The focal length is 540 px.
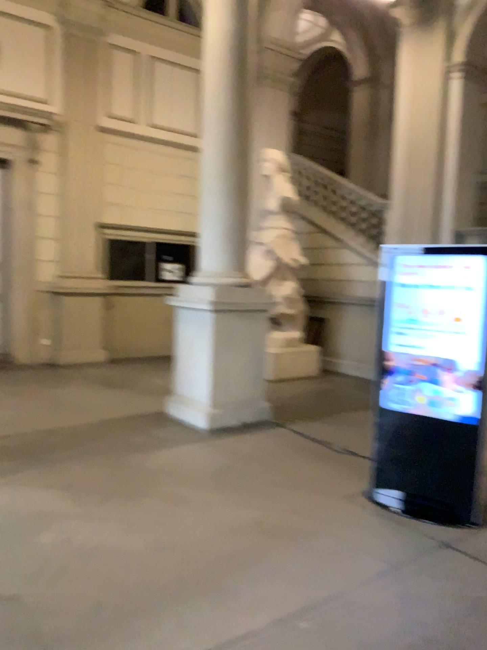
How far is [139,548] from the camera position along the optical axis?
3.06 m

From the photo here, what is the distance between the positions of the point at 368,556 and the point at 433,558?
1.24ft

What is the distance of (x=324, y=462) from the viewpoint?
181 inches

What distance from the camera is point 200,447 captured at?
4.91 meters

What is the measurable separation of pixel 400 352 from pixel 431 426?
540mm

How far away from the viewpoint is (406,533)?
338 centimetres

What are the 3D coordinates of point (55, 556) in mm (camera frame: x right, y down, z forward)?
(-1025, 1264, 2951)

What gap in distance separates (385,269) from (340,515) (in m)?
1.72

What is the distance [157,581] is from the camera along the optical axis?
275 cm

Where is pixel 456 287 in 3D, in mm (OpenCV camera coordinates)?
(1414, -241, 3623)

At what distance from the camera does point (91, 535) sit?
319 centimetres

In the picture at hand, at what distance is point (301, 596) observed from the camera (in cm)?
268

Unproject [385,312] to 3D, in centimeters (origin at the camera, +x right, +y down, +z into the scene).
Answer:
(101, -8, 391)

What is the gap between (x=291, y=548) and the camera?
10.3 feet

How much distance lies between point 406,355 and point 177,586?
2.14 metres

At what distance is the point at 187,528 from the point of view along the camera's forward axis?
3328 millimetres
